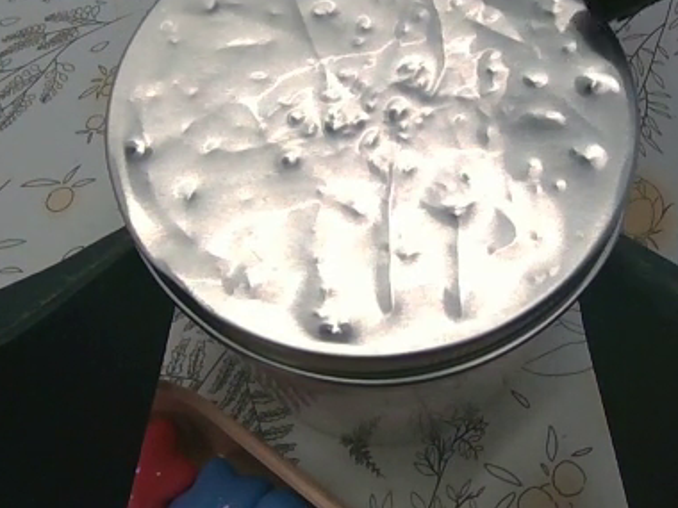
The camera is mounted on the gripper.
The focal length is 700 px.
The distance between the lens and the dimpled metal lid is 10.7 centimeters.
